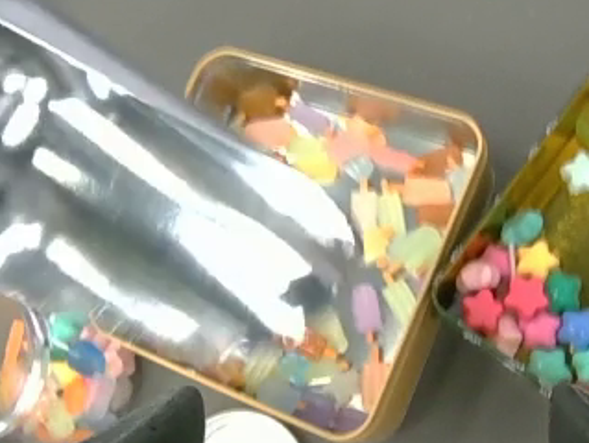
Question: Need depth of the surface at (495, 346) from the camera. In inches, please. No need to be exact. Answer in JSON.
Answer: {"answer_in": 15}

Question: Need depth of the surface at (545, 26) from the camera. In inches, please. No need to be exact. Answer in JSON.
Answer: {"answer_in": 17}

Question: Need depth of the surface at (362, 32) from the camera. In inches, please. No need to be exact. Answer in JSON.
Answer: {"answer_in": 19}

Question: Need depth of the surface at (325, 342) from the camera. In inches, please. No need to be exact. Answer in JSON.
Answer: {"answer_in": 16}

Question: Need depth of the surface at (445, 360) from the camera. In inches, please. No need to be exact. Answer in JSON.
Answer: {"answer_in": 16}

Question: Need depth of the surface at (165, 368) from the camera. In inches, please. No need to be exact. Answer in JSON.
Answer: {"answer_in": 18}

